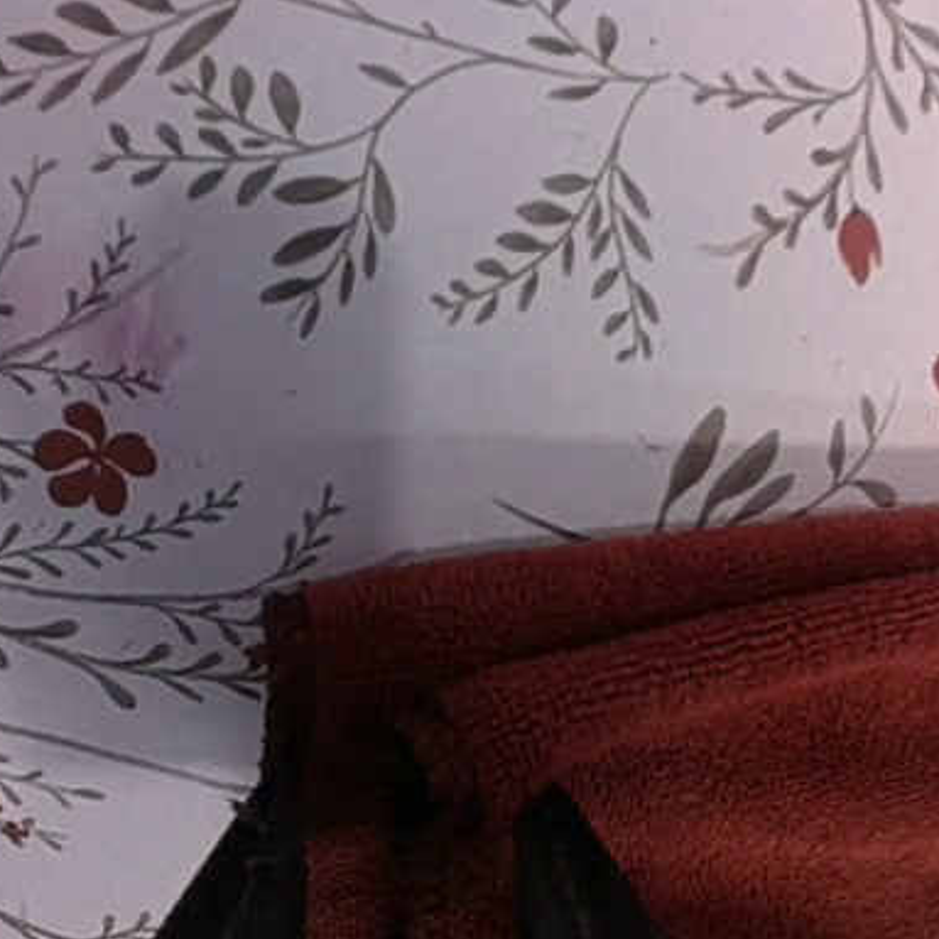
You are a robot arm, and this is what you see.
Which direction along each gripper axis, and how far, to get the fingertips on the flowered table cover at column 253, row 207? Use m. left: 0.019 m / up: 0.066 m / forward: 0.035 m
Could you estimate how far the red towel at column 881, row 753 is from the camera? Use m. 0.101 m
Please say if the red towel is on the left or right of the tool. right
